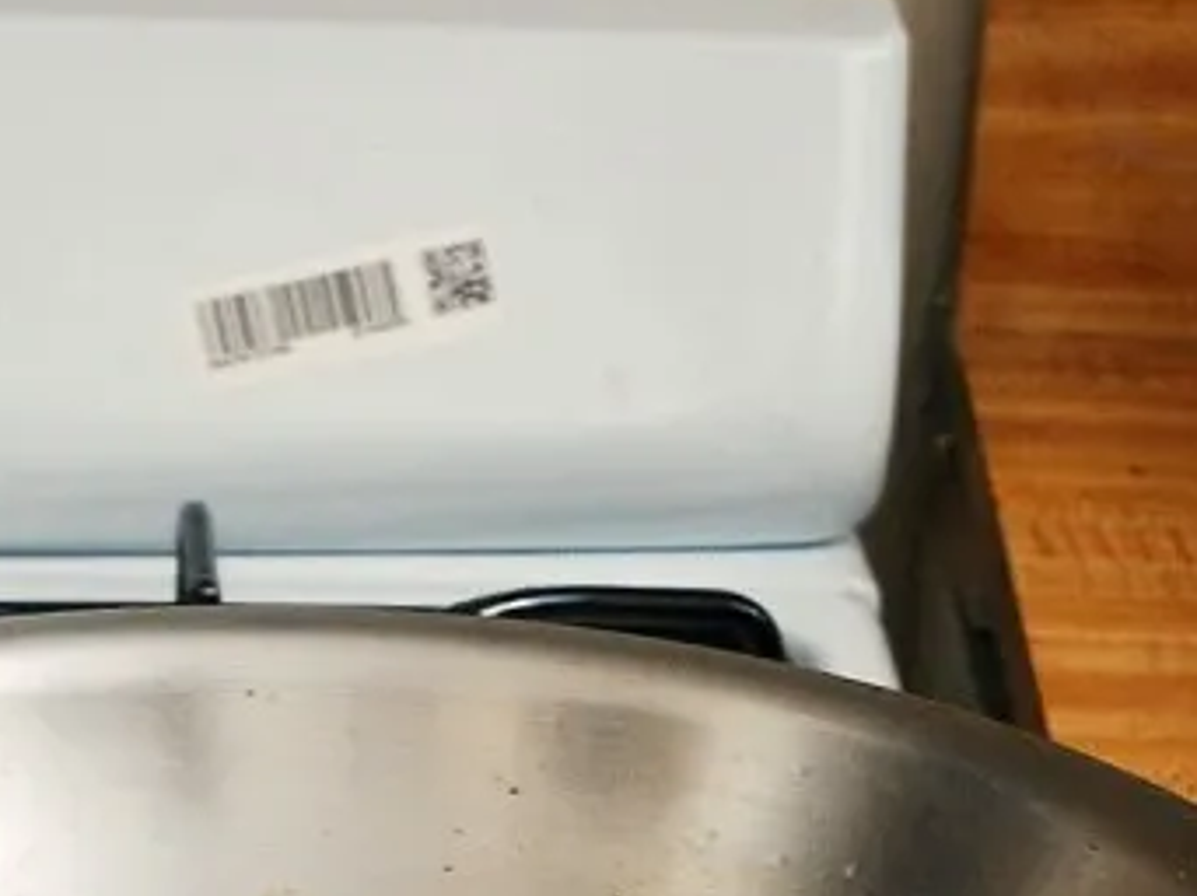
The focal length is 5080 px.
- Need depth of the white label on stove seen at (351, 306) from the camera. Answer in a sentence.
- The range from the camera to the white label on stove seen at (351, 306) is 101.6 cm.
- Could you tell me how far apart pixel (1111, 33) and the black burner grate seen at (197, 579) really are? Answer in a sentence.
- A string stretched from pixel (1111, 33) to the black burner grate seen at (197, 579) would measure 25.1 cm.
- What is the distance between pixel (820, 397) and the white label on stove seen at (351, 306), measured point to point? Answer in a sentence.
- Pixel (820, 397) and the white label on stove seen at (351, 306) are 9.9 cm apart.
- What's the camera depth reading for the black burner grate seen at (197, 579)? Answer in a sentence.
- The black burner grate seen at (197, 579) has a depth from the camera of 98.1 cm.
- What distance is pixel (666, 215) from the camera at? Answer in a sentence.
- Pixel (666, 215) appears at a camera distance of 101.8 cm.
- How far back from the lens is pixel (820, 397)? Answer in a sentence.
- The estimated depth of pixel (820, 397) from the camera is 103.6 cm.
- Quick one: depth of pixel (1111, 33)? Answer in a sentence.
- Looking through the camera, pixel (1111, 33) is about 108.2 cm away.
